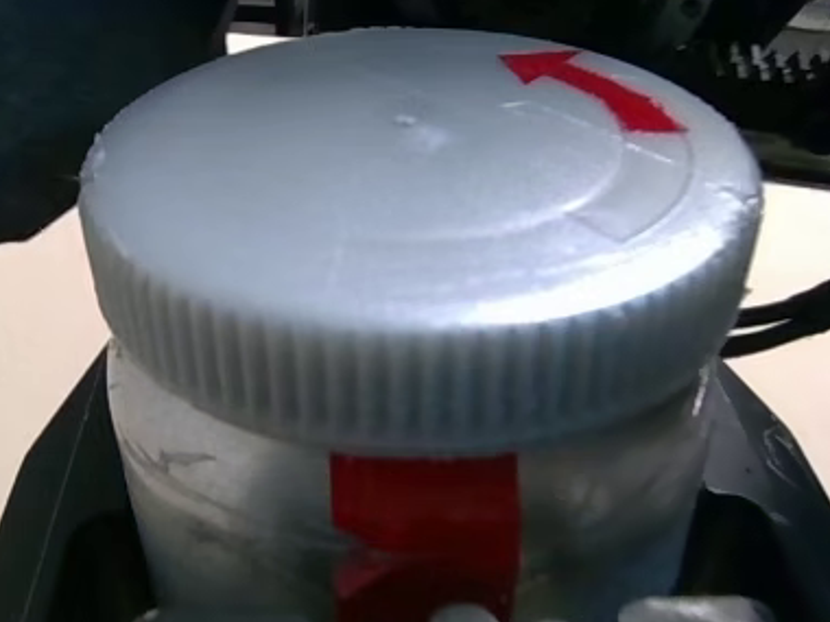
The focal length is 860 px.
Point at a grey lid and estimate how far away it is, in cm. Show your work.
Position in the image: (396, 241)
Edges: (87, 229), (750, 253)
Size in pixels = √((750 - 87)² + (253 - 229)²) = 663 px
Real size ≈ 6.0 cm
Depth = focal length · real size / size in pixels = 860 · 6.0 / 663 = 7.8 cm
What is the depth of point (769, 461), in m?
0.090
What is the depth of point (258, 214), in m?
0.078
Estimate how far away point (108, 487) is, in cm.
9.1
